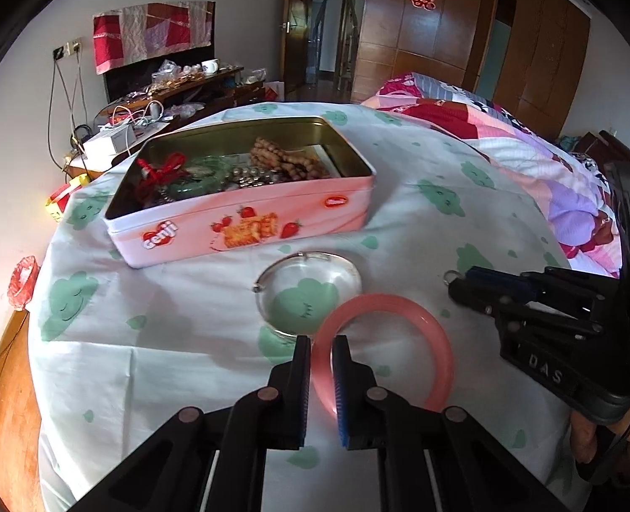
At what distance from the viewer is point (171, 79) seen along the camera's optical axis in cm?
94.2

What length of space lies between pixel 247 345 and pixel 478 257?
195 millimetres

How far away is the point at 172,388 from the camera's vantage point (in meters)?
0.103

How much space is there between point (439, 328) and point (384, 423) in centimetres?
8.8

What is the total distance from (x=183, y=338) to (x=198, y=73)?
1.489 m

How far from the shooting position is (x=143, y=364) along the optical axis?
10.7 centimetres

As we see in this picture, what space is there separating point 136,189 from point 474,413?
0.984 ft

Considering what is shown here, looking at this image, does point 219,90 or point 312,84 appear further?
point 312,84

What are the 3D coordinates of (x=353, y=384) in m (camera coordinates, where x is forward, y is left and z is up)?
(0.081, -0.013, -0.044)

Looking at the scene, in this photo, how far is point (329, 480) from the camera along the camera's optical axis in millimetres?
80

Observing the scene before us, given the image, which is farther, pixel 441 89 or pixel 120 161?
pixel 441 89

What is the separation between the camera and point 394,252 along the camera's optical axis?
0.621ft

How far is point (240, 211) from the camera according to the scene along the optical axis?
160 mm

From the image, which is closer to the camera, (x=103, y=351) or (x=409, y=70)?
(x=103, y=351)

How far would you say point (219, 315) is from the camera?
14.4 centimetres

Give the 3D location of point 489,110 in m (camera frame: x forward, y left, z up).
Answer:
(0.905, -0.844, 0.739)

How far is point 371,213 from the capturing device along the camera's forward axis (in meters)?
0.219

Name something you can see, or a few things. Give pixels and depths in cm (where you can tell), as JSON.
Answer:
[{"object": "green-patterned cloth", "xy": [421, 163], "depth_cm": 30.5}, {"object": "silver bangle", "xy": [266, 278]}, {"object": "pink bangle", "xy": [438, 345]}]
